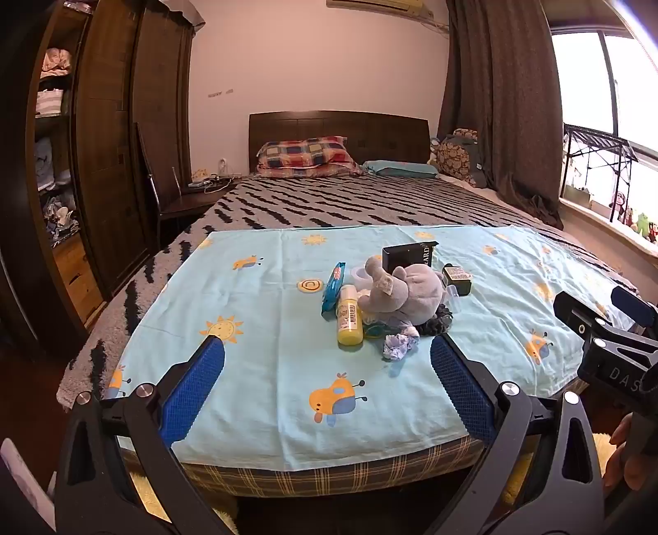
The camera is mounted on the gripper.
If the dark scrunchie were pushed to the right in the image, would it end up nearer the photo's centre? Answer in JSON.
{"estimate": "no"}
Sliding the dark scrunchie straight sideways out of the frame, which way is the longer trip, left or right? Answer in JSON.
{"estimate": "left"}
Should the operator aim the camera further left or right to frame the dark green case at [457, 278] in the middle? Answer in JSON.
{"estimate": "right"}
